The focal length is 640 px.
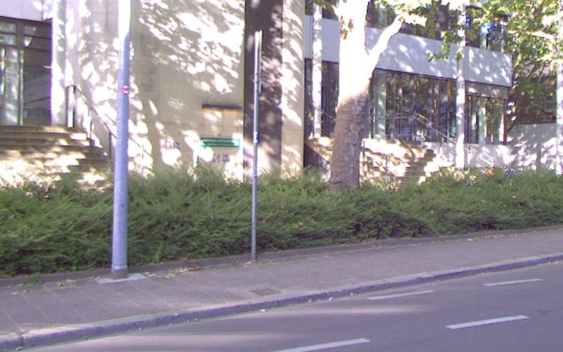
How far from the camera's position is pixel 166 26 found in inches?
681

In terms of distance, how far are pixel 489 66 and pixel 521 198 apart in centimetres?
2028

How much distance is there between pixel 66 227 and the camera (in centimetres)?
848

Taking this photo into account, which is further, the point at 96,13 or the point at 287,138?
the point at 287,138

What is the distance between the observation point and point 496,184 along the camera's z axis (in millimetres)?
14789

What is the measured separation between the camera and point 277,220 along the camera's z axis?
10.1 metres

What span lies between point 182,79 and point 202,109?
0.96m

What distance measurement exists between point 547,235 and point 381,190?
392cm

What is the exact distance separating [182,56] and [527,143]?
105 ft

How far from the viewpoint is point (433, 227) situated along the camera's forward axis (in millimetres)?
11837

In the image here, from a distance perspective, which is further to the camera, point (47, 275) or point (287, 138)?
point (287, 138)

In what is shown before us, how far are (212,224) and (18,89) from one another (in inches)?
516

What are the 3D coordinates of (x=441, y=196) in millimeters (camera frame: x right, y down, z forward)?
(3349, 406, 13228)

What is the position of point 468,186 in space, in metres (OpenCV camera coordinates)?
(3.92, 0.22, 13.18)

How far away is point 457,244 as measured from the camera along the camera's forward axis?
439 inches

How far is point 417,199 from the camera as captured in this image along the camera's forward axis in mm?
11971

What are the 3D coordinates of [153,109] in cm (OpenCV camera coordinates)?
(-332, -169, 1718)

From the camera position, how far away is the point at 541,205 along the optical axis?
45.5ft

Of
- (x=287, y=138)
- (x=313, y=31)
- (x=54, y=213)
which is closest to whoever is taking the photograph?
(x=54, y=213)

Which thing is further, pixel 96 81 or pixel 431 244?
pixel 96 81

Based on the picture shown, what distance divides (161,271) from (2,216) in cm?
204

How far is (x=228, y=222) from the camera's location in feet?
31.5

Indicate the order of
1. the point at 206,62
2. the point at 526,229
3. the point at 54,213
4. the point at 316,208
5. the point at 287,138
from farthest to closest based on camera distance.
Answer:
the point at 287,138, the point at 206,62, the point at 526,229, the point at 316,208, the point at 54,213
